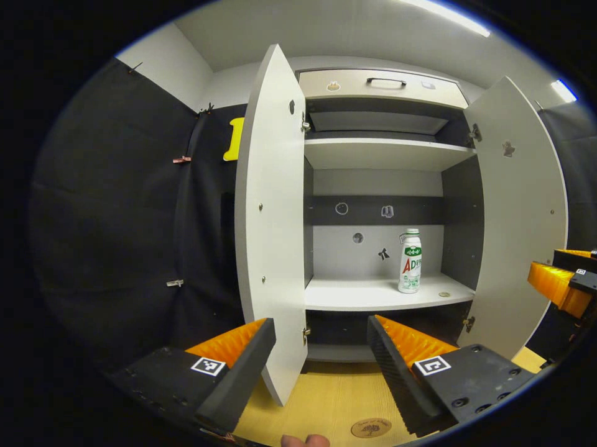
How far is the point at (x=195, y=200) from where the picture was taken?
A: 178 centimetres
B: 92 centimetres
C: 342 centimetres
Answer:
B
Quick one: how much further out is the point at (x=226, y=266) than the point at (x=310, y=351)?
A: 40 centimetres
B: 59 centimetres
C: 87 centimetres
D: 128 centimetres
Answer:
A
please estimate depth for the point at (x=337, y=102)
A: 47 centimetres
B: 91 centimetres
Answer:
A
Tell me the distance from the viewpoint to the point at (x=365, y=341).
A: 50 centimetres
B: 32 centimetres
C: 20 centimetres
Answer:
A
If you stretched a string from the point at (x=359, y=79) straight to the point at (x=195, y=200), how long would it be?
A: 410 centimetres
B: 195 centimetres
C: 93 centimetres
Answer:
C
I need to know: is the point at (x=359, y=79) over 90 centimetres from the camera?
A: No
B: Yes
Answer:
A
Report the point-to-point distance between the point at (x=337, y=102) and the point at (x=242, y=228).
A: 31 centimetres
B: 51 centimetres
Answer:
B
